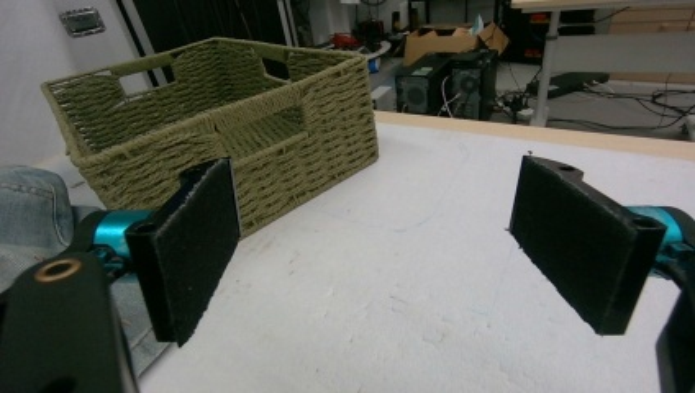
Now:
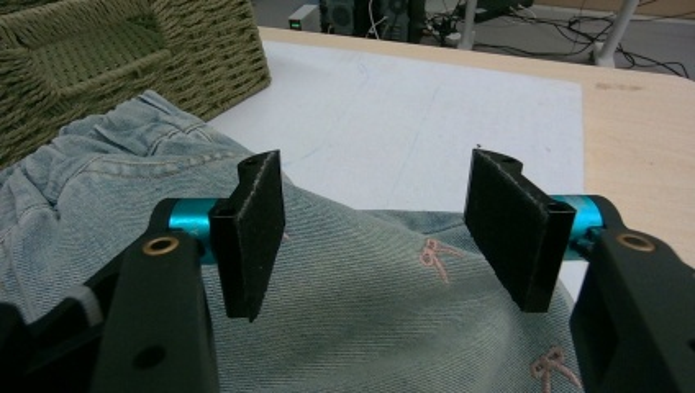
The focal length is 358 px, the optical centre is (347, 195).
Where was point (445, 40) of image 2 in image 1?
[516, 115]
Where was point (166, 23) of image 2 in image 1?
[309, 112]
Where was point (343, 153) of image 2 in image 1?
[454, 222]
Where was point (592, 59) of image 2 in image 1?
[685, 133]
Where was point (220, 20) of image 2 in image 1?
[347, 108]
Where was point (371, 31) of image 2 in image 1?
[443, 109]
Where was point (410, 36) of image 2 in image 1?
[481, 113]
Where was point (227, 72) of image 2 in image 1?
[346, 149]
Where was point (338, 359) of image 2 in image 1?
out of view
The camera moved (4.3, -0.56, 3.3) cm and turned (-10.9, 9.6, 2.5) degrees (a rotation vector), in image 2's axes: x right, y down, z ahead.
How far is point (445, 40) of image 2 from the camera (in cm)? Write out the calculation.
In image 1: (516, 115)
Lens distortion: small
Without the rotation = (516, 115) rotated by (10.9, -9.6, -2.5) degrees = (450, 41)
Disparity in x = 450 - 445 = 5 px, too small to triangulate
Depth by eye ≈ 180.3 cm
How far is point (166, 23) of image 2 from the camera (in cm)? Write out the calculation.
In image 1: (309, 112)
Lens distortion: small
Without the rotation = (309, 112) rotated by (10.9, -9.6, -2.5) degrees = (236, 35)
Disparity in x = 236 - 166 = 70 px
Pixels from centre = 236 - 347 = -111 px
Depth = (focal length · move right - pixels from centre · move ahead) / disparity = (358 · 4.3 - (-111) · 3.3) / 70 = (1539.4 - (-366.3)) / 70 = 1905.7 / 70 = 27.2 cm
